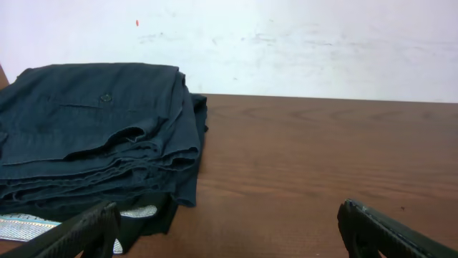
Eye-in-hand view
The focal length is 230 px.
L/R offset to the small button from the tips (centimeters)? Round it. Use signs: + is right.
-18
Along the approach direction, how far is the navy fabric at x=102, y=121 past the fingertips (centimeters)? Round it.
20
How far sideways must you move the gripper to be aligned with the navy fabric at x=102, y=121 (centimeters)? Round it. Use signs: + is right.
-17
what's the forward distance to the small button from the fingertips along the tool axis
Answer in centimeters. Round it.
24
